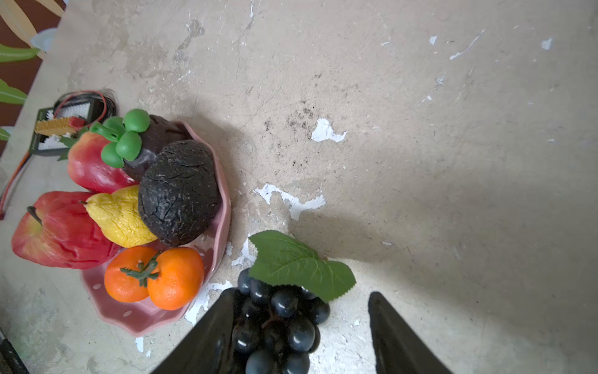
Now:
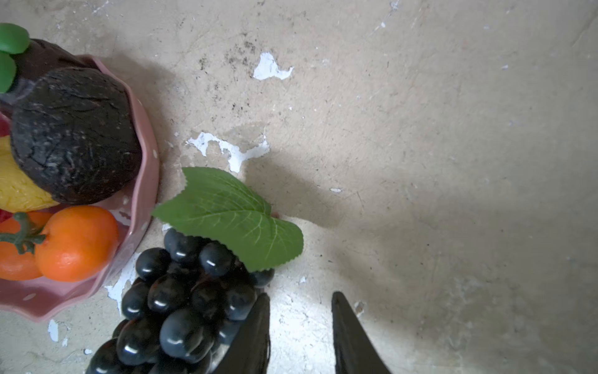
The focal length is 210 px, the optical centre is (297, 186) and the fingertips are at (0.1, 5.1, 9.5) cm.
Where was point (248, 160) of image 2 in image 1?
[306, 210]
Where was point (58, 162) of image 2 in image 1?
[171, 218]
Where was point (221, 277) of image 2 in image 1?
[289, 318]
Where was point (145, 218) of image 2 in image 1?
[220, 255]
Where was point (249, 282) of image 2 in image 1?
[311, 318]
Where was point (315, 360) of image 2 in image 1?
out of view
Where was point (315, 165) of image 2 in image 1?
[367, 220]
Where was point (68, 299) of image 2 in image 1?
[160, 321]
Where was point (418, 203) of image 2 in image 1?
[466, 262]
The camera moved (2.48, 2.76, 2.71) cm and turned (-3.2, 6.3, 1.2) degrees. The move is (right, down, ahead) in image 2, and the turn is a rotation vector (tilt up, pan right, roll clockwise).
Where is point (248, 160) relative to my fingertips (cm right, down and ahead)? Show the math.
Match in image 1: (306, 210)
Lens distortion: small, but non-square pixels can throw off triangulation
Depth by eye: about 15.6 cm
Right of the camera = (x - centre x) * depth / focal length = (248 - 297) * 15.6 / 210 = -3.6 cm
Down from the camera = (y - centre y) * depth / focal length = (160 - 186) * 15.6 / 210 = -1.9 cm
Offset = (right, down, depth) - fingertips = (-3.6, -1.9, 15.6) - (0.1, 5.1, 9.5) = (-3.7, -7.0, 6.1) cm
Between the fingers? no
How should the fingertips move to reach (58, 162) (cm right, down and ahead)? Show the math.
Match in image 1: (171, 218)
Lens distortion: small
Corrected for the turn = (171, 218) rotated by (3.2, -6.3, -1.2) degrees = (139, 211)
Disparity in x = 139 - 58 = 81 px
Pixels from centre = 139 - 297 = -158 px
Depth = (focal length * move right - pixels from centre * move ahead) / disparity = (210 * 2.48 - (-158) * 2.71) / 81 = (520.8 - (-428.18)) / 81 = 948.98 / 81 = 11.7 cm
Right of the camera: about -13.4 cm
Down from the camera: about -1.2 cm
Offset = (right, down, depth) - fingertips = (-13.4, -1.2, 11.7) - (0.1, 5.1, 9.5) = (-13.5, -6.3, 2.2) cm
Between the fingers? no
